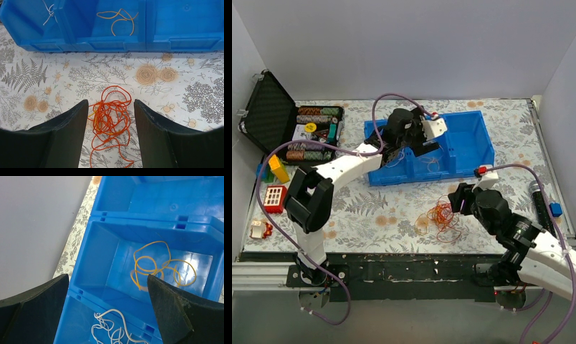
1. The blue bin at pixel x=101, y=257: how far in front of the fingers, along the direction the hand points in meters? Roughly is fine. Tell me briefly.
The blue bin at pixel x=101, y=257: 0.13 m.
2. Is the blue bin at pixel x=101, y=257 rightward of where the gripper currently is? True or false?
false
